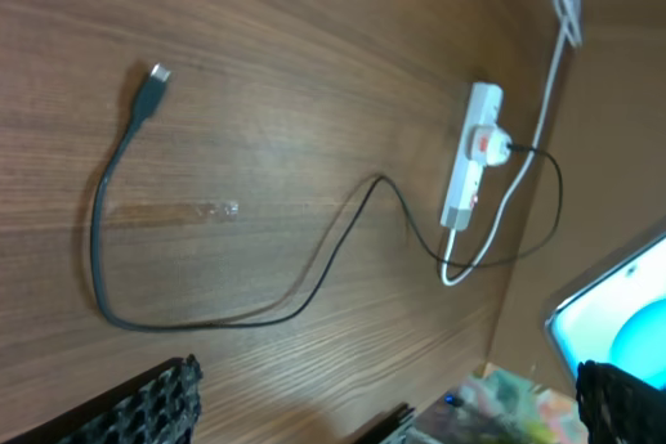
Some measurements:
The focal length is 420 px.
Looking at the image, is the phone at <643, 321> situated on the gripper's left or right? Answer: Right
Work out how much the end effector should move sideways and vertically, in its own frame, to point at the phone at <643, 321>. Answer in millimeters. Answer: Right 99 millimetres, down 32 millimetres
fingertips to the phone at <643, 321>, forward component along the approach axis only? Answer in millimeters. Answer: 62 millimetres
